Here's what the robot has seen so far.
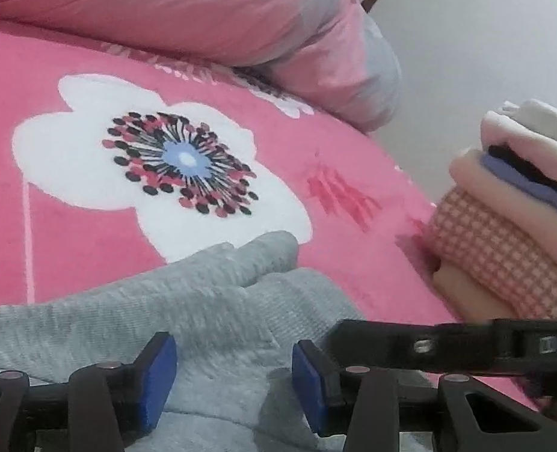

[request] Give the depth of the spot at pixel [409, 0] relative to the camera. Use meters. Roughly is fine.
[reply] 1.69 m
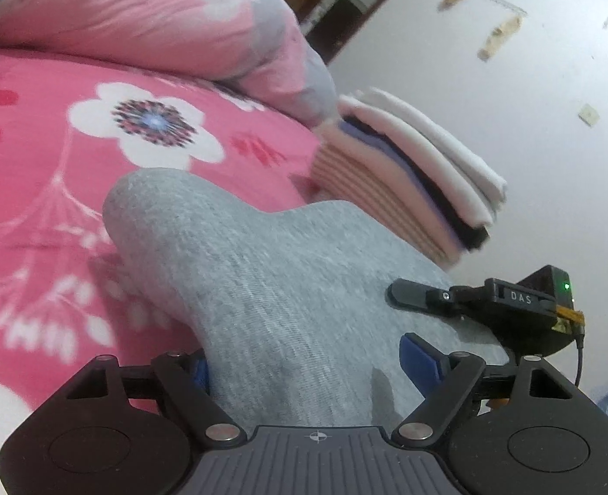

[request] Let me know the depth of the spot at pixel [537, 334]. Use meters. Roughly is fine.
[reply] 0.21 m
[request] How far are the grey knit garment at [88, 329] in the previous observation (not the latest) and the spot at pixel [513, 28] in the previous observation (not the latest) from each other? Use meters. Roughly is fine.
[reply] 1.71 m
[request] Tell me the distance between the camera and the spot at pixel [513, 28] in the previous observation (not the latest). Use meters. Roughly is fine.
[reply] 1.36 m
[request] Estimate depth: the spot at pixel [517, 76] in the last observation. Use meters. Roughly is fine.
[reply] 1.15 m
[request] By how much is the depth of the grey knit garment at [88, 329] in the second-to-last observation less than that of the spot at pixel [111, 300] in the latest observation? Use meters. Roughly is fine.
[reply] 0.06 m
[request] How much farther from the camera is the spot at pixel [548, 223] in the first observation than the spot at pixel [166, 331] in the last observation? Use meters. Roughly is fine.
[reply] 0.17 m
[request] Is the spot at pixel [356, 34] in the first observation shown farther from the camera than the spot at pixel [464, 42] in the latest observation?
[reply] no
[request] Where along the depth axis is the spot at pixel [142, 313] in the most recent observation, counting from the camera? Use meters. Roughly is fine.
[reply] 0.20 m
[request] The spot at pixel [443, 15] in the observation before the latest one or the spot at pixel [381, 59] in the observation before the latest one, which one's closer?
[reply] the spot at pixel [381, 59] in the observation before the latest one
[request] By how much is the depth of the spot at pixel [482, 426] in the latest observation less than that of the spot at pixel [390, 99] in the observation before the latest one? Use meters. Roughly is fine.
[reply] 0.87 m
